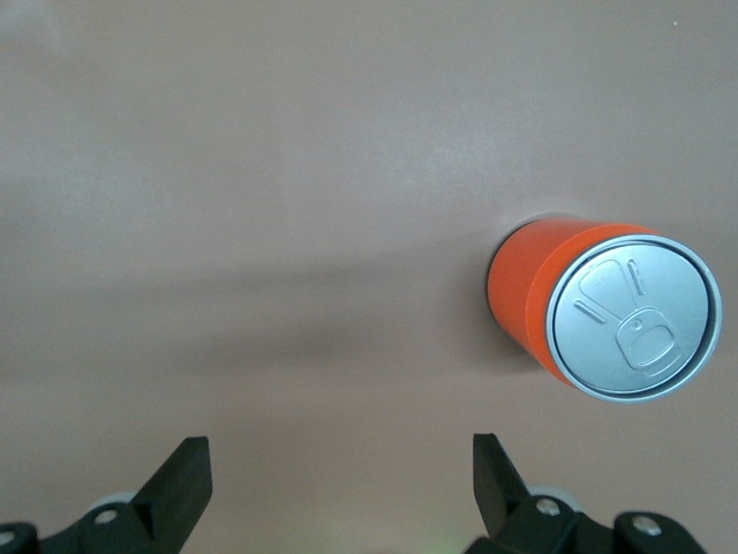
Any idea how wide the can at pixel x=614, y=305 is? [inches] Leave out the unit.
6.5
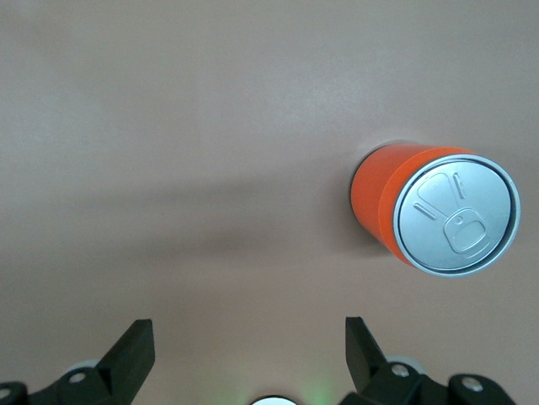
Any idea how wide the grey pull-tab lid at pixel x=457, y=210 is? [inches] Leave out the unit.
6.4
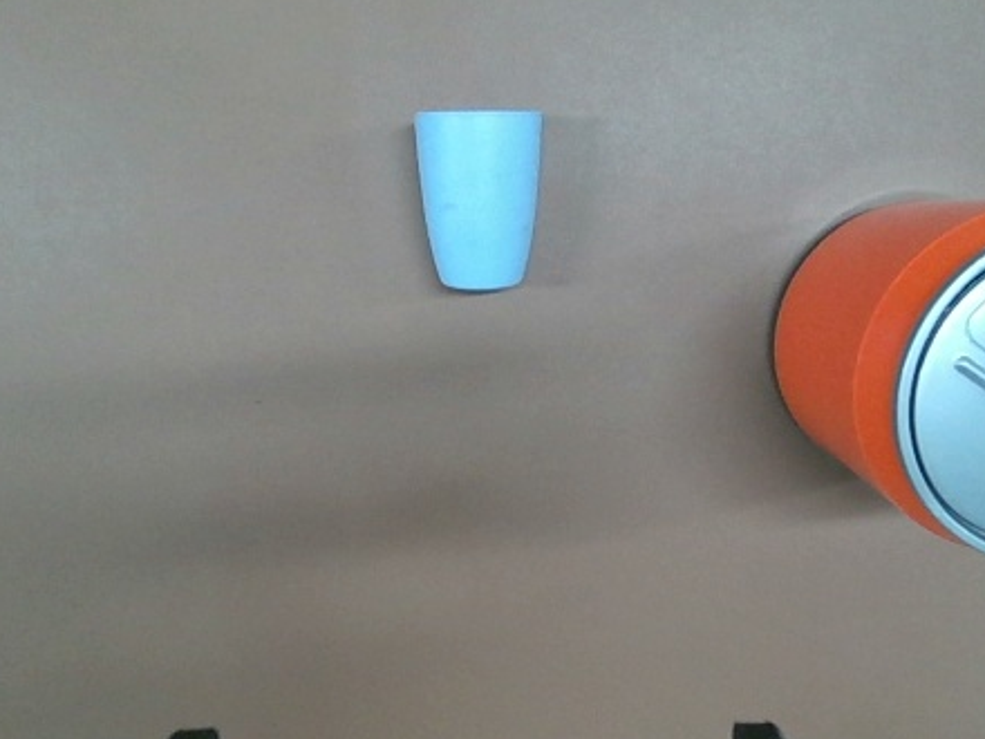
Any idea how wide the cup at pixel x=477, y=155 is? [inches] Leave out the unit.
2.7
